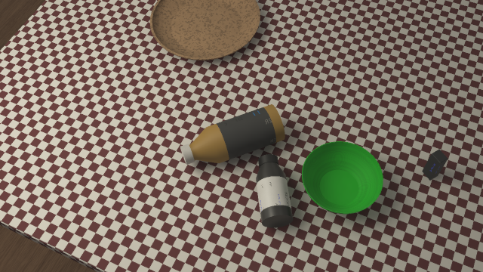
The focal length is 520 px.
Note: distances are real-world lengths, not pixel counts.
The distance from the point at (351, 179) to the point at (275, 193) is 131 mm.
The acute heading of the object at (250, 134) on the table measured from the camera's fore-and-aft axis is 72 deg.
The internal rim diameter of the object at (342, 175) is 115 mm.
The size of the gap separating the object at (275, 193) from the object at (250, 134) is 19 mm.
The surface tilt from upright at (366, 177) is 46 deg.
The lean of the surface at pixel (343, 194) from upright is 90 deg.
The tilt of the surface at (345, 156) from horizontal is 47 deg.
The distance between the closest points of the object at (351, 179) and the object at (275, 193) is 24 mm.
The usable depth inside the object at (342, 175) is 36 mm.
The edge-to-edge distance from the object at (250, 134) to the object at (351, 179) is 51 mm.
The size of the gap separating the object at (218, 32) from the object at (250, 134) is 136 mm.
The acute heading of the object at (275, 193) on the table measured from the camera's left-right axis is 84 deg.
